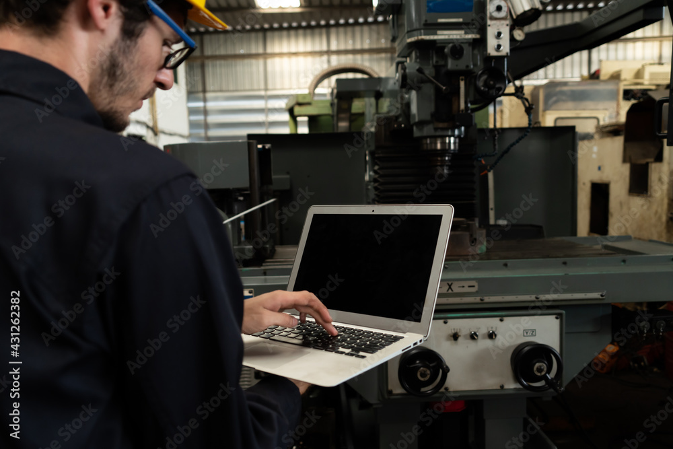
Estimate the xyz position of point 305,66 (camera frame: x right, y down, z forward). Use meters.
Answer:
(-0.40, -2.07, 6.26)

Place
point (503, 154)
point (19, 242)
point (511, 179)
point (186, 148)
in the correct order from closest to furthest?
1. point (19, 242)
2. point (186, 148)
3. point (503, 154)
4. point (511, 179)

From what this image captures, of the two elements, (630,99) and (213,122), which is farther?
(213,122)

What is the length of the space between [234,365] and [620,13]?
1452 millimetres

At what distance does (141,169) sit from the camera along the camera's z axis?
1.28 ft

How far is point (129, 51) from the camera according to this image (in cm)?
50

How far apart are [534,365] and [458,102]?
778 millimetres

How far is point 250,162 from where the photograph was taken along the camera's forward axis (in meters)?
1.29

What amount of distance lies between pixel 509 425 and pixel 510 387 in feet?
0.59

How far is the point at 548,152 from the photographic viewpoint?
2586 millimetres

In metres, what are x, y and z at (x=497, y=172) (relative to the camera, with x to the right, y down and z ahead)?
(0.88, -0.28, 2.60)

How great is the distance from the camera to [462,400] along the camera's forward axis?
119 cm

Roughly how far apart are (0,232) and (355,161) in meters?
2.13

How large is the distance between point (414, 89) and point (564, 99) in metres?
2.66

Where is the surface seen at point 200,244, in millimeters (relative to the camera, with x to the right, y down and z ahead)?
(-117, 17, 408)

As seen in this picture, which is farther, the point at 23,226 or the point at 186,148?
the point at 186,148

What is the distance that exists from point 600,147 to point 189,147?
326 centimetres

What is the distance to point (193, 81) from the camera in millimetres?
6359

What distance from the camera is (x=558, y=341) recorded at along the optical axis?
42.7 inches

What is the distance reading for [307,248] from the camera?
38.4 inches

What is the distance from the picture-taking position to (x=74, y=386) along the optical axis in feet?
1.32

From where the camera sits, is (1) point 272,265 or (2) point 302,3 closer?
(1) point 272,265

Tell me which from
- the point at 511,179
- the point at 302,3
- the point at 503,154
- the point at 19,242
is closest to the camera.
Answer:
the point at 19,242
